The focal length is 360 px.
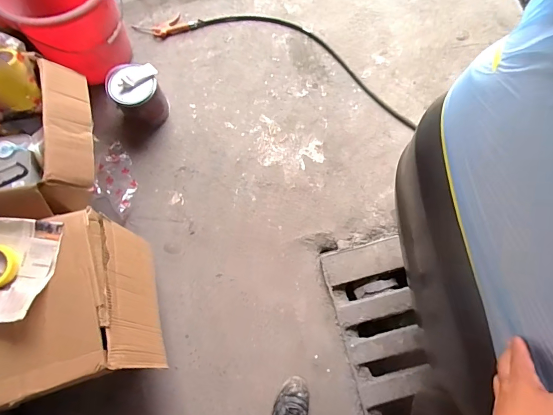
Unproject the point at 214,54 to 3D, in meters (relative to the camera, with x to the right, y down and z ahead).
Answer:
(-0.254, -0.627, 1.474)

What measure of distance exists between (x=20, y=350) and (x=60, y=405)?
37.6cm

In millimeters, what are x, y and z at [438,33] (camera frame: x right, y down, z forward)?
(666, -719, 1485)

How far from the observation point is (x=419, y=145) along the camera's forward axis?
0.639m

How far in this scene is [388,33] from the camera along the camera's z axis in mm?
1484

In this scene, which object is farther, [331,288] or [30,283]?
[331,288]

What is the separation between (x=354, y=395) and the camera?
3.660 feet

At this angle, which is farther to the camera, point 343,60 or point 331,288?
point 343,60

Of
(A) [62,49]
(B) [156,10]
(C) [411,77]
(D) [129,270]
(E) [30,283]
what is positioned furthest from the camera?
(B) [156,10]

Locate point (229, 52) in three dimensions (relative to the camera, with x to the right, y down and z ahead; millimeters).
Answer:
(-193, -636, 1476)

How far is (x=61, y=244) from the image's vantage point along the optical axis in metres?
0.889

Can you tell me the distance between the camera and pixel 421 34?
1.480 metres

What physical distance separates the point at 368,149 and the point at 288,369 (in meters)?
0.802

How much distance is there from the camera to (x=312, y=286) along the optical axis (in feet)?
3.920

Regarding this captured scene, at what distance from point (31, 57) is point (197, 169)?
1.888 ft

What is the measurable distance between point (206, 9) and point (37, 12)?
66.1 cm

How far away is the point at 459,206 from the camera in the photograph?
0.527 m

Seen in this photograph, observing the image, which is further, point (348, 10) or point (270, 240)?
point (348, 10)

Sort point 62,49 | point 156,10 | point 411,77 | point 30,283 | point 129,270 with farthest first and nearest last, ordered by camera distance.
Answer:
point 156,10 > point 411,77 > point 62,49 > point 129,270 > point 30,283

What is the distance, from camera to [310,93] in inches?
55.38

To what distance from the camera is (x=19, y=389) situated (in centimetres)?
80.6

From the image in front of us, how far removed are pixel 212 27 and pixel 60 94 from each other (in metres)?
0.745

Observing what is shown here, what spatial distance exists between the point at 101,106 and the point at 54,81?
0.321m
